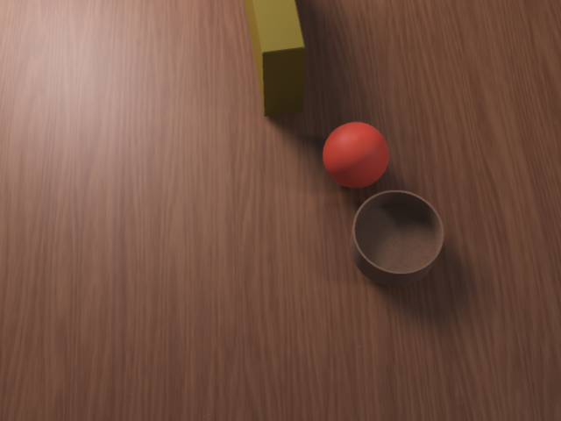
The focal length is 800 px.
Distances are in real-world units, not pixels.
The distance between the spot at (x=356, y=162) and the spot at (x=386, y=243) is 2 in.
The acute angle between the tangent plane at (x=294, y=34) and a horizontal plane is 0°.
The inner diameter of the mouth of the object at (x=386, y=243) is 2 in.
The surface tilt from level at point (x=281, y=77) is 90°.
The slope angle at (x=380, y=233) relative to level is 0°.
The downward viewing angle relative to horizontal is 65°.
